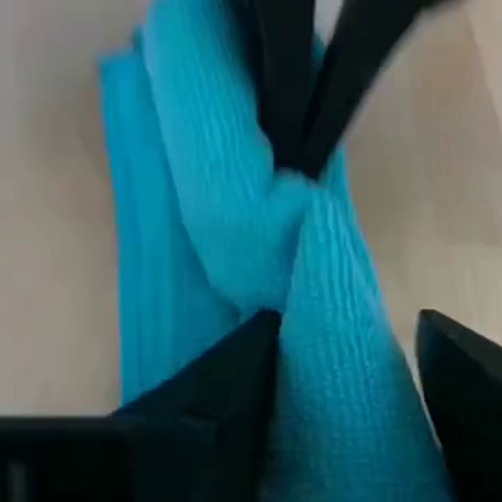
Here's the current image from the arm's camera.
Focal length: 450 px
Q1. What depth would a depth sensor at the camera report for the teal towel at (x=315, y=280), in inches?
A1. roughly 4 inches

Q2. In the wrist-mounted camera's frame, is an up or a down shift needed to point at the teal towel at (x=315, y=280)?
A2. up

